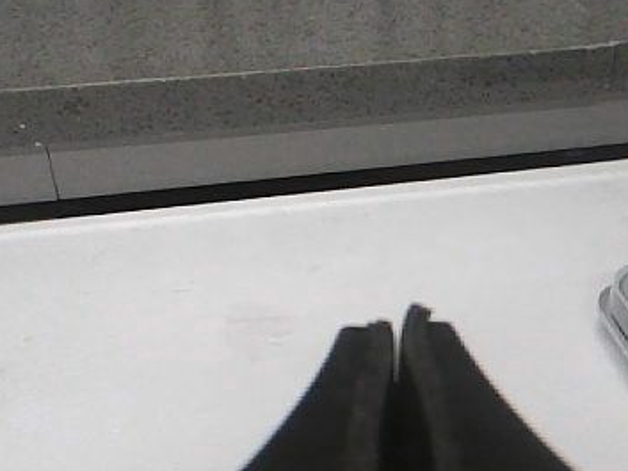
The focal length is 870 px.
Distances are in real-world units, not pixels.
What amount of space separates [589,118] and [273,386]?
30.8cm

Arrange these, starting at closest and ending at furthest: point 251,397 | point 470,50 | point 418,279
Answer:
point 251,397, point 418,279, point 470,50

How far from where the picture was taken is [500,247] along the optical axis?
1.790ft

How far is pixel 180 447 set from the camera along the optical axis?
43.6 centimetres

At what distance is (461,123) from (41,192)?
284 mm

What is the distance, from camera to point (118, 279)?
542mm

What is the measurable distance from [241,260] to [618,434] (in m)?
0.246

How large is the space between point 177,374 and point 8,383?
3.38 inches

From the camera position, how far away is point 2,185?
1.925 ft

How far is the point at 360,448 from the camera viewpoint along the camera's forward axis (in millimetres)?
88

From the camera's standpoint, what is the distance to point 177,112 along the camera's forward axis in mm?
557

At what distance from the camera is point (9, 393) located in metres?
0.471

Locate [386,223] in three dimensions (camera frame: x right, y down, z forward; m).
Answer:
(0.048, -0.008, 0.574)

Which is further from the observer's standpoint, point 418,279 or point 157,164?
point 157,164

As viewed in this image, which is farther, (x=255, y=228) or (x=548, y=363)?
(x=255, y=228)

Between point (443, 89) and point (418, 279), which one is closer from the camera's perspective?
point (418, 279)

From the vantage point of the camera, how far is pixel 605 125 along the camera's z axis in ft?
2.014

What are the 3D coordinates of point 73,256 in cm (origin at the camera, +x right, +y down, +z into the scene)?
(-14.8, 1.2, 56.1)

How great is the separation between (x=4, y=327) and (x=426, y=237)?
0.830 ft

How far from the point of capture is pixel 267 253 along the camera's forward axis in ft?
1.821

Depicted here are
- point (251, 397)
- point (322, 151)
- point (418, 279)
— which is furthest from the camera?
point (322, 151)

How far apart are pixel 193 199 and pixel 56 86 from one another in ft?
0.396

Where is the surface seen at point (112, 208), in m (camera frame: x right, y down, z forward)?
(-0.135, -0.019, 0.608)
